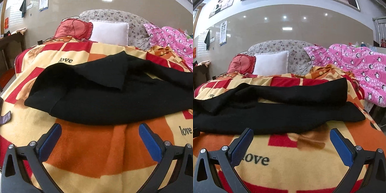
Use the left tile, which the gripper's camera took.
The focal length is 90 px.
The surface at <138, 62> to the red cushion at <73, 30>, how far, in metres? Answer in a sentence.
Taking depth into account, the surface at <138, 62> and the red cushion at <73, 30> are 0.794 metres apart.
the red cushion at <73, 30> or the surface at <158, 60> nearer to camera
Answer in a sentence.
In the depth comparison of the red cushion at <73, 30> and the surface at <158, 60>, the closer one is the surface at <158, 60>.
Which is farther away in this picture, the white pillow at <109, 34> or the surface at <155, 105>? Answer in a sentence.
Comparing how far the white pillow at <109, 34> and the surface at <155, 105> are from the camera, the farther is the white pillow at <109, 34>.
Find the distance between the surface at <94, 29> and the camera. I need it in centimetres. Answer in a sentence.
The z-distance from the camera to the surface at <94, 29> is 68.7 centimetres.
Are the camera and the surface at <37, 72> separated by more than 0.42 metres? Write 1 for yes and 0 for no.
0
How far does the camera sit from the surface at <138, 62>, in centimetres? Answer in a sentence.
The distance between the lens and the surface at <138, 62> is 22.7 centimetres.
